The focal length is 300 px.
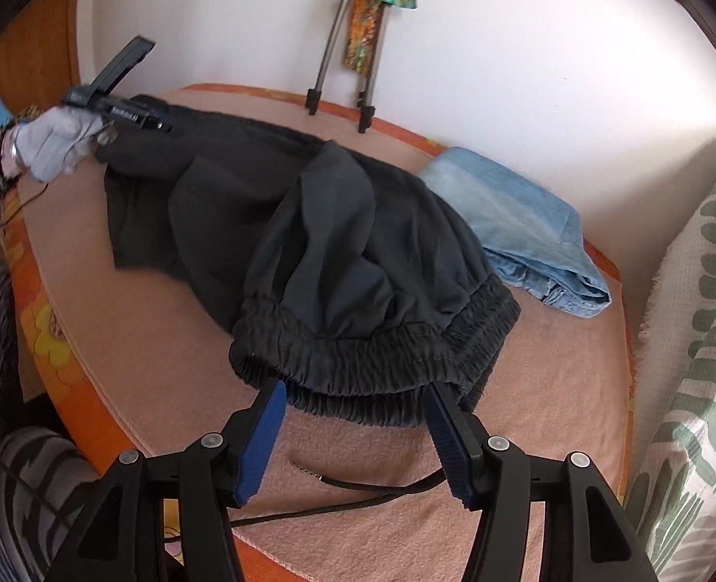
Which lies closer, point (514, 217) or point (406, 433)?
point (406, 433)

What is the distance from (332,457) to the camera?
16.4 cm

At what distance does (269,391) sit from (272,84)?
0.770m

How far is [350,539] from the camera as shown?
0.433ft

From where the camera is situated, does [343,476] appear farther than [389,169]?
No

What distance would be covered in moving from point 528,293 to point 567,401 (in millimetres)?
125

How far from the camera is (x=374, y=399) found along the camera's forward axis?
16.7 cm

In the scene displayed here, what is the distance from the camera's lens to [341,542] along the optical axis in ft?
0.425

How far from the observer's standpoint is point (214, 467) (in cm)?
6.2

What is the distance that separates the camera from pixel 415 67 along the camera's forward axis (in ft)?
1.390

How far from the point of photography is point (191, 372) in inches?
7.07

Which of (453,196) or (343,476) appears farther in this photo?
(453,196)

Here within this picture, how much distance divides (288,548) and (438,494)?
0.103 m

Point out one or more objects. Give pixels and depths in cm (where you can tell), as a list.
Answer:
- elastic waistband (362, 351): 17.8 cm
- green-patterned cushion (696, 319)
- pink towel (164, 356): 18.1 cm

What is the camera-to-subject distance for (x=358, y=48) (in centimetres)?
42.1

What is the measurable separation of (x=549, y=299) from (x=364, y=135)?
382 mm

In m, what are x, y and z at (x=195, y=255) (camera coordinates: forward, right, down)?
(0.212, -0.129, -0.029)

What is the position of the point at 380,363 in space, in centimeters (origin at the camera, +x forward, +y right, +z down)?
(17.2, 1.3, 4.2)
